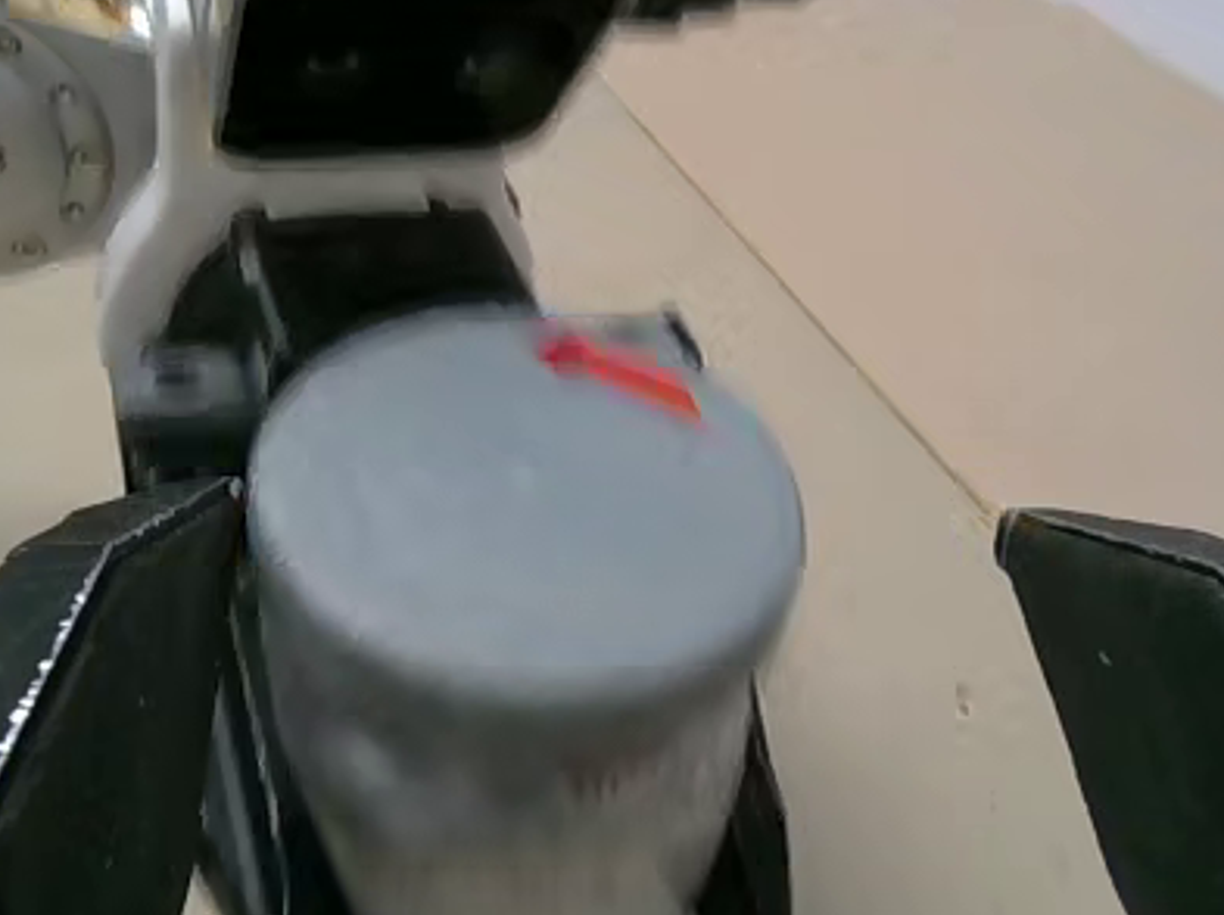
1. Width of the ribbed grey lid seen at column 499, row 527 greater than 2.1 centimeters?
yes
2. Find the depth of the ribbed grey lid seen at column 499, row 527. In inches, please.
3.6 inches
